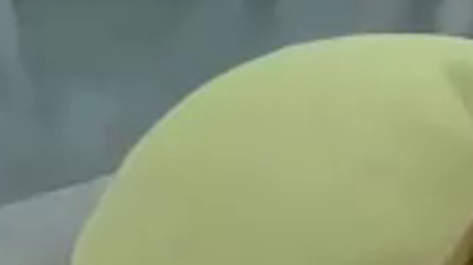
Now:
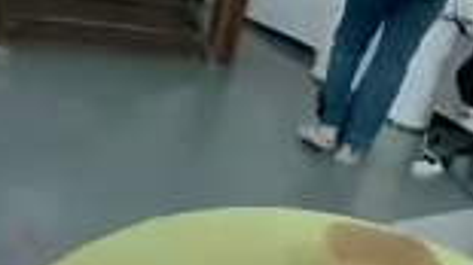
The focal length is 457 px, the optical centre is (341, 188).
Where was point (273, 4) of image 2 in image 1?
out of view
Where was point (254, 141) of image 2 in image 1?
[315, 17]
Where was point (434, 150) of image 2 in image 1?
out of view
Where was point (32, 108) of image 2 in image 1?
[83, 12]
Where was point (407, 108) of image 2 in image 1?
out of view
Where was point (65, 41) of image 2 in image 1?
out of view
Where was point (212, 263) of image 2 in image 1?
[368, 83]
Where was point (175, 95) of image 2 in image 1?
out of view
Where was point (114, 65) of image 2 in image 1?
out of view
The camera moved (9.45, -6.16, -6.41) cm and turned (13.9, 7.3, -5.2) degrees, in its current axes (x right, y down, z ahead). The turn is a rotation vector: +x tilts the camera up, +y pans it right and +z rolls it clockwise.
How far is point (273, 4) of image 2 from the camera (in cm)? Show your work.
Same point in image 1: out of view, so can't triangulate
Depth ~ 423.7 cm
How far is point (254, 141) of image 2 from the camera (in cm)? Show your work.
Same point in image 1: (315, 17)
Lens distortion: too large to triangulate
Depth ~ 186.6 cm
